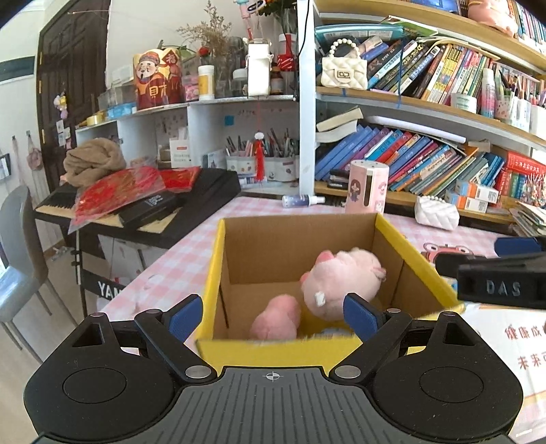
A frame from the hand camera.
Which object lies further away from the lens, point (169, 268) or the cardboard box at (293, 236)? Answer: The farther one is point (169, 268).
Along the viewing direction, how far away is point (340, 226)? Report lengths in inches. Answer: About 14.6 inches from the camera.
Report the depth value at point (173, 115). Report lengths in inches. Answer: That's 40.6 inches.
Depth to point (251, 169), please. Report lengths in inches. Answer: Close to 35.3 inches.
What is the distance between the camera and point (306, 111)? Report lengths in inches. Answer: Its depth is about 24.0 inches.
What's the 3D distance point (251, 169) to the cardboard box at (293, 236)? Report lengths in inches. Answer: Approximately 23.2 inches.
